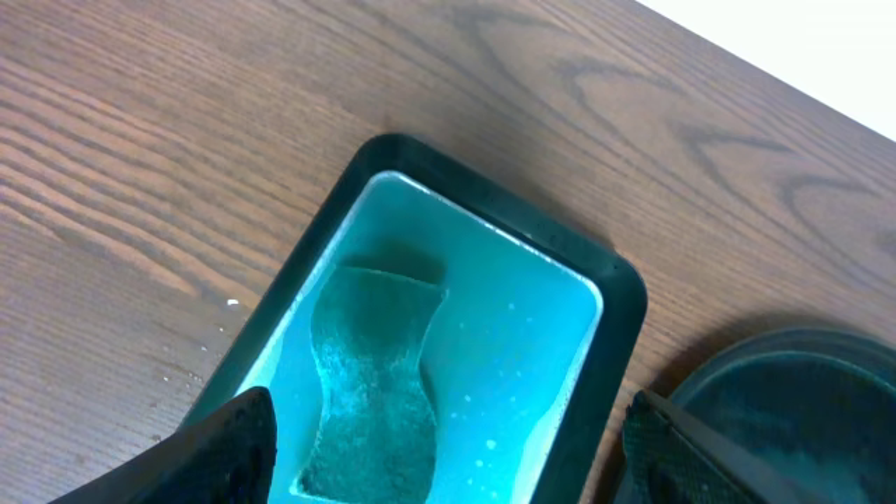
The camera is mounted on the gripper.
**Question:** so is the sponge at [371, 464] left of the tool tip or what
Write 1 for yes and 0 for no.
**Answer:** 1

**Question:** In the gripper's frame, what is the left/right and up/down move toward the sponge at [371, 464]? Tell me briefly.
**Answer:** It's 3.8 cm to the left and 11.6 cm down.

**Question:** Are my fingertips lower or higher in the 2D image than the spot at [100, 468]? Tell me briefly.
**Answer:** The fingertips are higher in the 2D image.

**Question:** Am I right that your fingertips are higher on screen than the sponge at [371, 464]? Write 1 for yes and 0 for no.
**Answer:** 1.

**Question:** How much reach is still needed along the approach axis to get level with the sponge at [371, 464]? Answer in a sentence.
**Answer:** To be level with the sponge at [371, 464], the gripper must still advance 8.1 cm.

